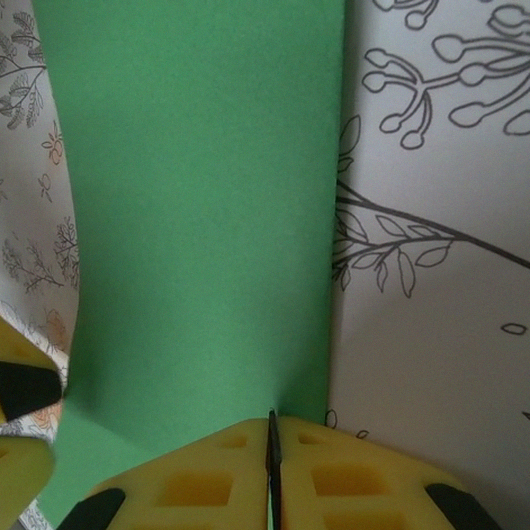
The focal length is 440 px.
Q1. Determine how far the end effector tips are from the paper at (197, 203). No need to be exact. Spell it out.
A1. Five centimetres

